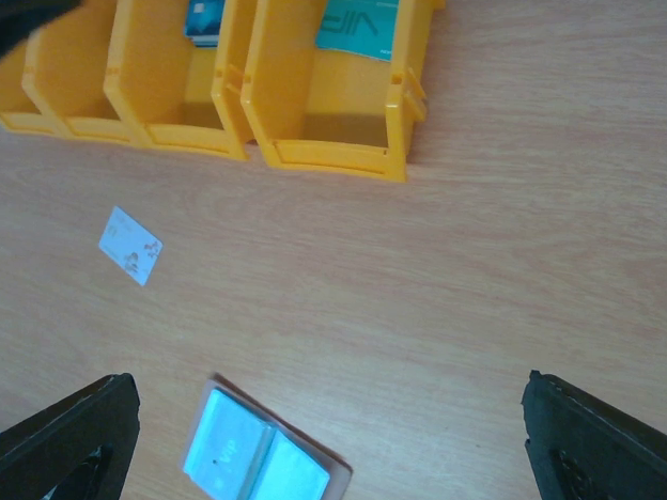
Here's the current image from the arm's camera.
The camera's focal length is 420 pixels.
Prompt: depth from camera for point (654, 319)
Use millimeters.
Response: 269 mm

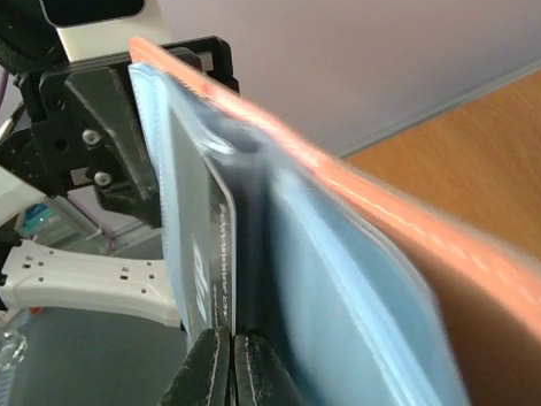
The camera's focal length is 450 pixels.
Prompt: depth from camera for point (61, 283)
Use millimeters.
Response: 452 mm

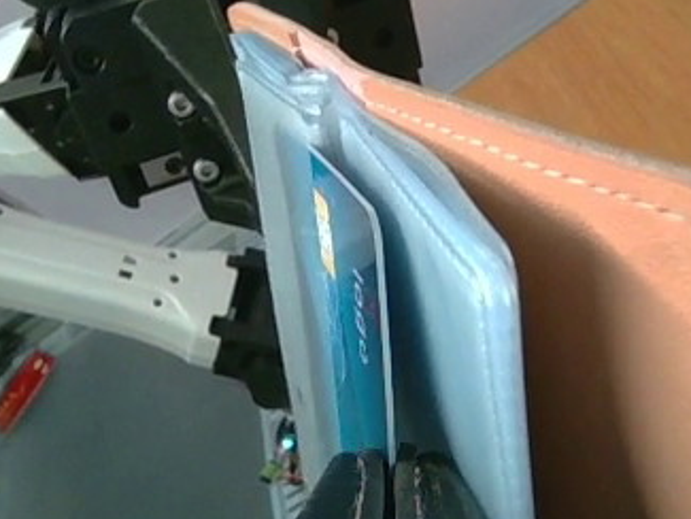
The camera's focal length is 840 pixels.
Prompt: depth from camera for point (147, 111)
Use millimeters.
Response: 242 mm

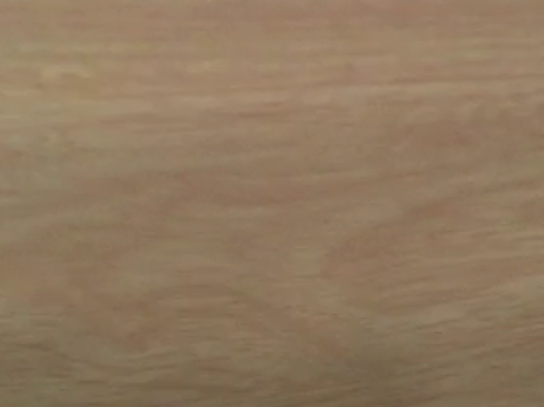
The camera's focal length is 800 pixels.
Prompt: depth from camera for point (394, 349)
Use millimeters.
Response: 178 mm

